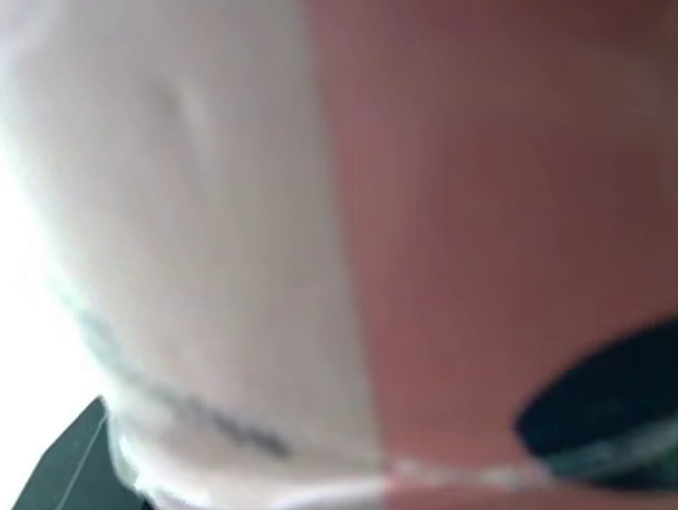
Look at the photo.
Quick one: the spot at pixel x=46, y=501 nearer the lens than the tube located at x=560, y=177?
No
What's the distance from my viewpoint to the spot at pixel x=225, y=240? Measure in cm.
Looks like 5.2 centimeters.
The spot at pixel x=89, y=463: more than 9.2 centimeters from the lens or not?
No
Depth estimate for the spot at pixel x=654, y=303, please. Measure in cm.
Estimated at 4.6 centimeters.
Find the distance between the spot at pixel x=475, y=259 and the camera. Measure in cm.
I'd estimate 4.6 centimeters.
What's the z-distance of the spot at pixel x=123, y=292 from the camera? Measure in cm.
I'd estimate 6.1 centimeters.
